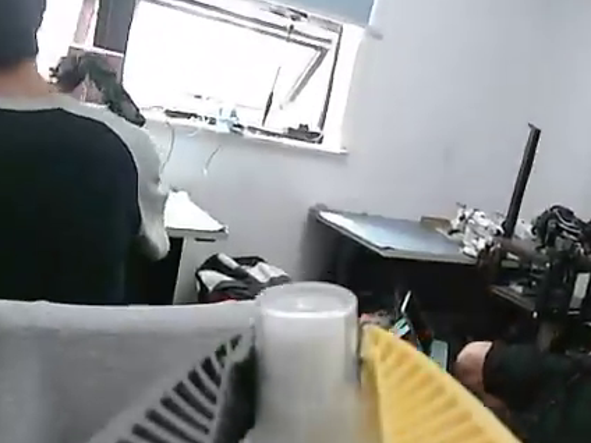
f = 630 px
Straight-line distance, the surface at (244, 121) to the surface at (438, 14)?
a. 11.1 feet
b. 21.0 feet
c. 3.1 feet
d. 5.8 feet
c
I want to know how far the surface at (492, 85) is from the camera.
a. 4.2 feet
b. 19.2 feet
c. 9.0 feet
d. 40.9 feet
c
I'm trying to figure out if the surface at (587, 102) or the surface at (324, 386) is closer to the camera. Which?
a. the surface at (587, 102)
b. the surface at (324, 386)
b
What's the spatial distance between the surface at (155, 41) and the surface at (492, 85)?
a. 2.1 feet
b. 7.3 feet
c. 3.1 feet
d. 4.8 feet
d
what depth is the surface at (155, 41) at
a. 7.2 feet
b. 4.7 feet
a
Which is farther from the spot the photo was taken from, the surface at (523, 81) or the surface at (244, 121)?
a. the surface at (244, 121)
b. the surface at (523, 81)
b
